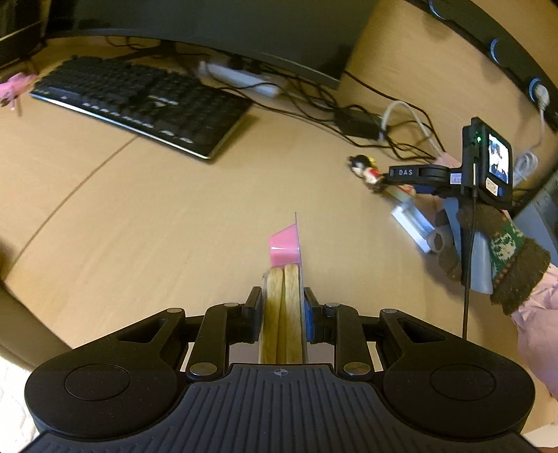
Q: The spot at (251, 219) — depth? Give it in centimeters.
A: roughly 27.0 cm
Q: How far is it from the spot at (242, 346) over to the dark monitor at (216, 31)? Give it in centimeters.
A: roughly 44.1 cm
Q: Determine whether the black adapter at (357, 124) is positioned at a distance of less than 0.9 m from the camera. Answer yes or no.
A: yes
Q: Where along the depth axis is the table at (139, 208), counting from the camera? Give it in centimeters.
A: roughly 23.3 cm
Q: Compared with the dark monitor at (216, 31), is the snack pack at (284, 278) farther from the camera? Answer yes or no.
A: no
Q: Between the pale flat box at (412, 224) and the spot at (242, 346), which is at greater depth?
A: the pale flat box at (412, 224)
